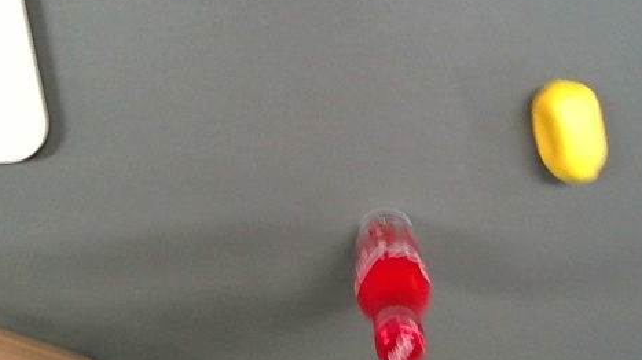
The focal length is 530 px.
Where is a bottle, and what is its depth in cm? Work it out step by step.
Location: (393, 287)
Edges: (357, 302), (428, 278)
Size in pixels = sqrt((428 - 357)^2 + (302 - 278)^2) = 75 px
Real size ≈ 4.7 cm
Distance = focal length * real size / size in pixels = 530 * 4.7 / 75 = 33.2 cm
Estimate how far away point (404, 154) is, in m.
0.44
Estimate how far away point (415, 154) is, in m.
0.44
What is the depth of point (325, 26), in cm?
41.9
